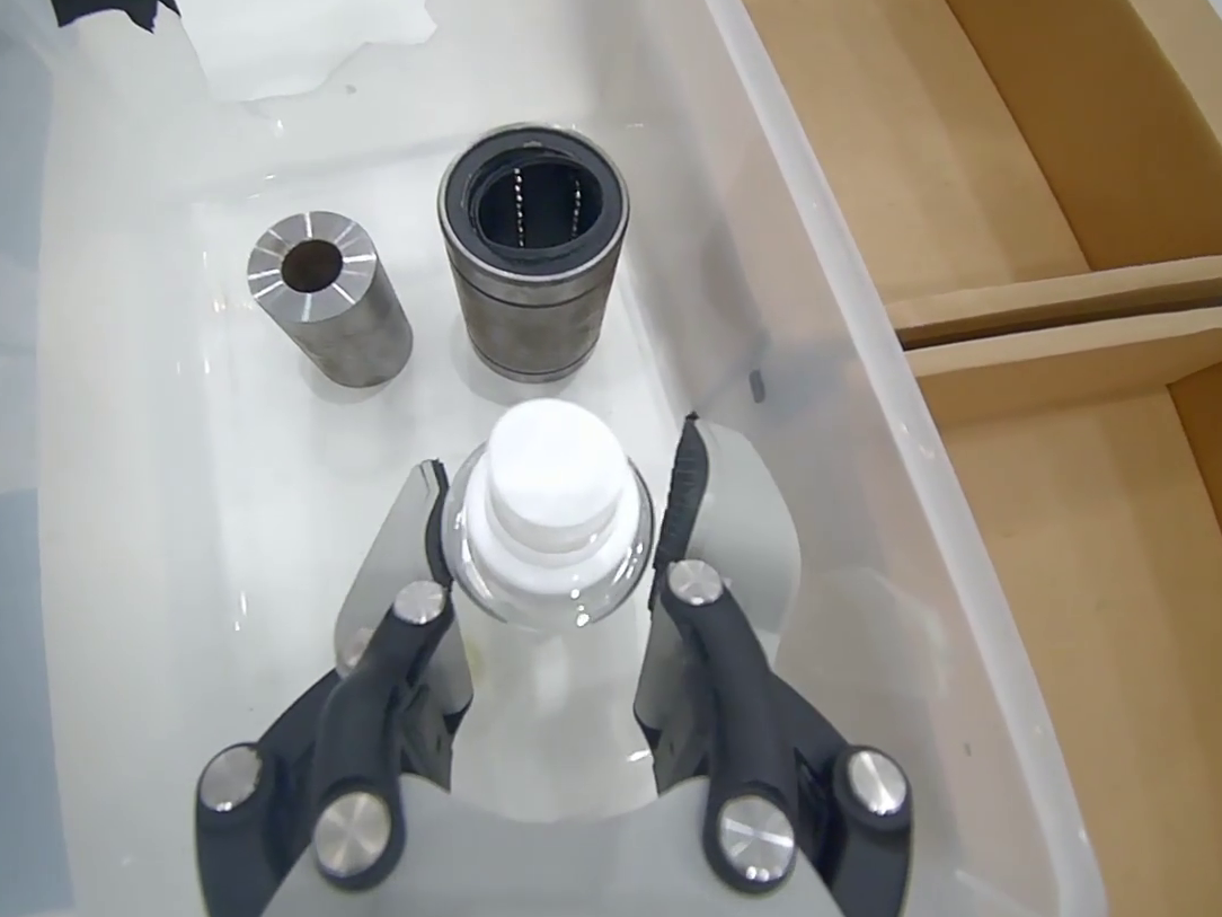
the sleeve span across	3.6 cm
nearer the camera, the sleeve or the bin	The sleeve
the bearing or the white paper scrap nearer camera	The bearing
